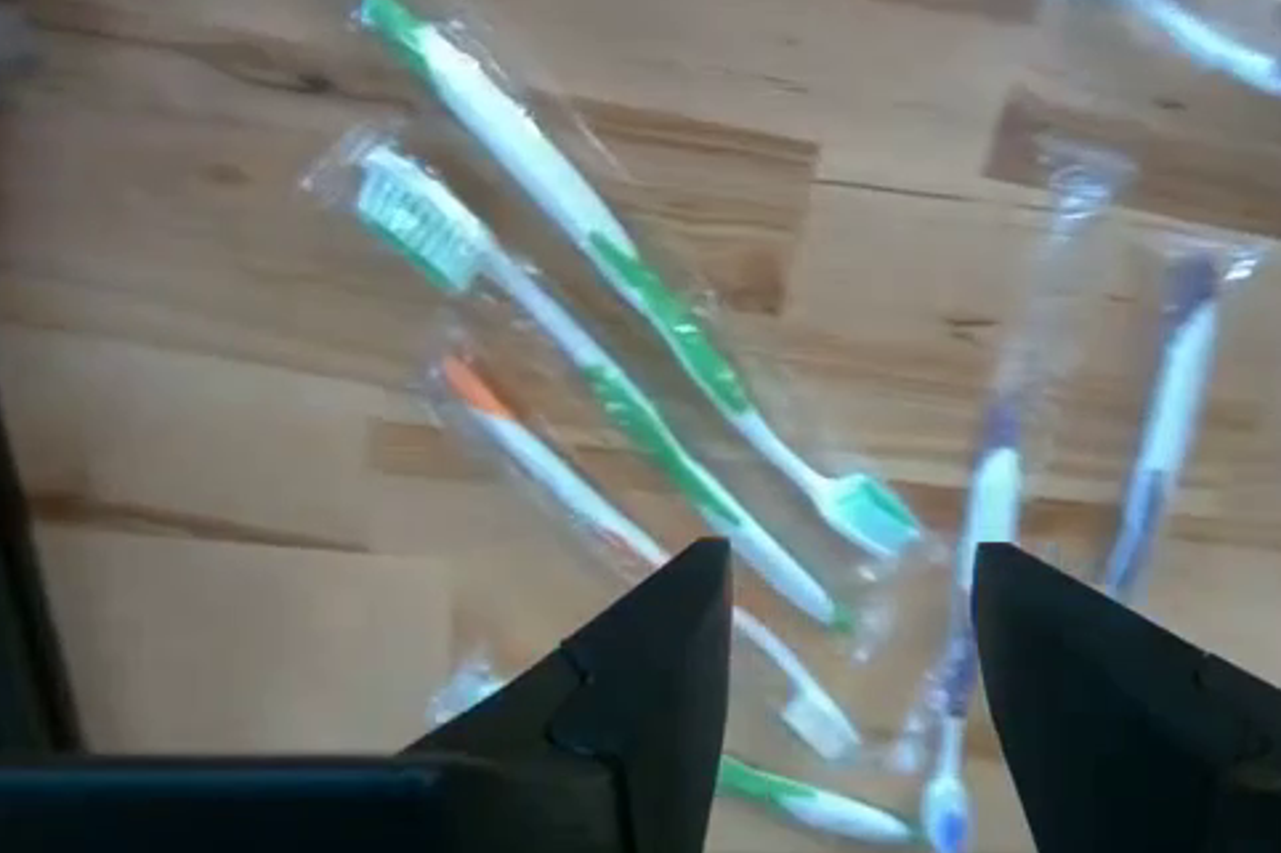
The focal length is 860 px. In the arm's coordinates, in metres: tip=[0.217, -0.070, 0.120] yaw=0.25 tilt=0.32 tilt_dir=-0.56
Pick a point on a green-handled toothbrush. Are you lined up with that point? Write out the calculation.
Green-handled toothbrush: pixel (673, 328)
Where the gripper would land: (709, 264)
Error right in the picture: about -0.010 m
Error up in the picture: about -0.015 m
Picture right, in the arm's axes = (cos(yaw), sin(yaw)) = (cos(0.25), sin(0.25)) = (0.969, 0.247)
Picture up, in the arm's axes = (-sin(yaw), cos(yaw)) = (-0.247, 0.969)
Move = error right * picture right + error up * picture up = -0.010 * (0.969, 0.247) + (-0.015) * (-0.247, 0.969) = (-0.006, -0.017) m
New position = tip + move = (0.217, -0.070) + (-0.006, -0.017) = (0.211, -0.087) m
Length of the move = sqrt((-0.006)^2 + (-0.017)^2) = 0.018 m
Lined up (within 0.02 m)? 0.018 < 0.02, so yes
